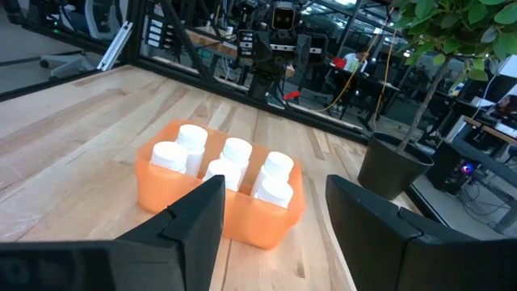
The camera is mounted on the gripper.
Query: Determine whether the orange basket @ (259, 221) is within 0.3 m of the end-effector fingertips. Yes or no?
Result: Yes
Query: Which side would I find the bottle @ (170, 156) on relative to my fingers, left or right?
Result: left
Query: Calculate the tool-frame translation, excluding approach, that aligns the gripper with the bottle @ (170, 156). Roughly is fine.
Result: You'd move 10 cm to the left and 5 cm down.
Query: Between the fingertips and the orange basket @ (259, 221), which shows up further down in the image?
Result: In the image, the orange basket @ (259, 221) appears further down.
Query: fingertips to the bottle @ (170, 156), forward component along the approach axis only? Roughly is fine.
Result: About 14 cm, forward only.
